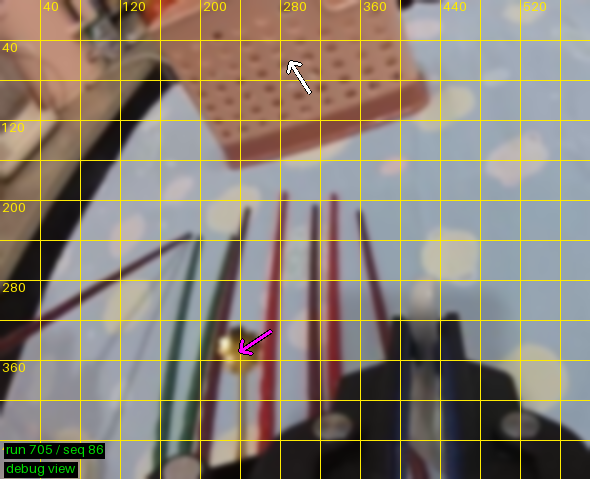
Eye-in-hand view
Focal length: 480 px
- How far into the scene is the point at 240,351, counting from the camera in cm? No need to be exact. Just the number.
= 28
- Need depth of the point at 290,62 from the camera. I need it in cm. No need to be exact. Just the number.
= 35
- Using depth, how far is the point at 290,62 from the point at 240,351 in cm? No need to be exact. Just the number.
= 21
